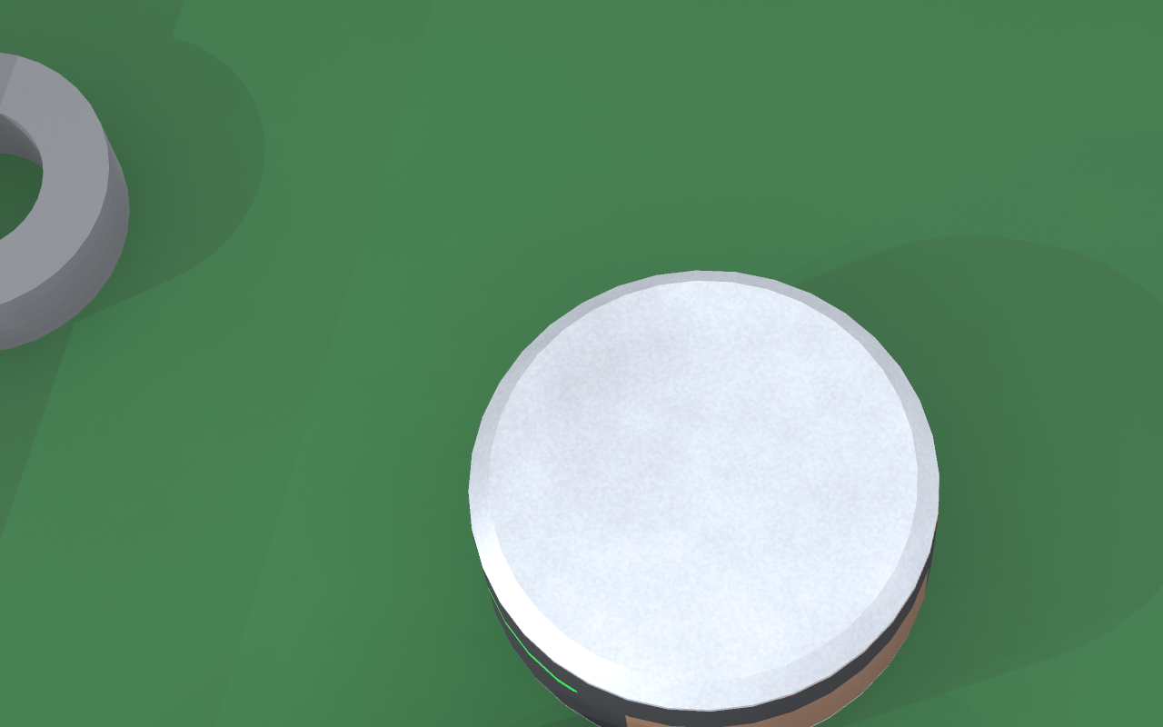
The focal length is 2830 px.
Tell me if the can at (705, 504) is farther away than pixel (340, 20).
no
How far does the camera sit from pixel (392, 517)?
Around 0.545 meters.
Depth to pixel (847, 335), please.
Roughly 0.516 meters.
Pixel (57, 140) is how far from the camera?
Depth: 0.561 meters.
What's the camera's distance to pixel (697, 375)?
About 0.515 meters.
Q: distance between the can at (705, 504) and pixel (392, 517)?
Just about 0.071 meters.
